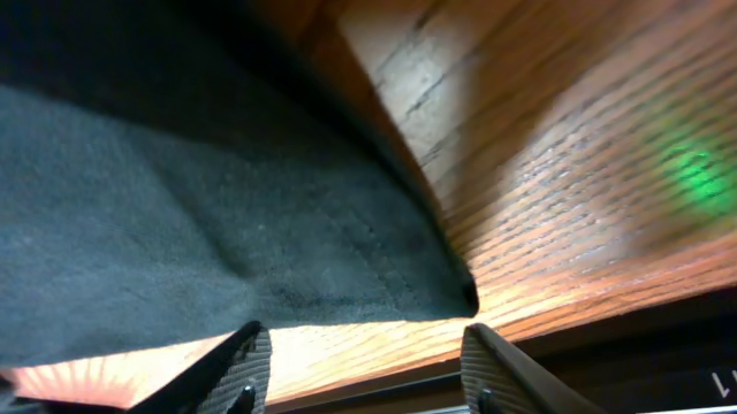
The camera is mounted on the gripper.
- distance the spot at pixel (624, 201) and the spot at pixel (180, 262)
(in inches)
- I'd say 4.0 inches.
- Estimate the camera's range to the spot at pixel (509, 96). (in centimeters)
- It's about 5.5 centimeters away.
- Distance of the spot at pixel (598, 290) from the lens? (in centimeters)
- 10.7 centimeters, roughly.
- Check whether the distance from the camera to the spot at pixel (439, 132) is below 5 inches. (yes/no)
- yes
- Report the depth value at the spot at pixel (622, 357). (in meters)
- Around 0.102 meters.
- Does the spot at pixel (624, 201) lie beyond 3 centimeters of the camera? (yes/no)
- yes
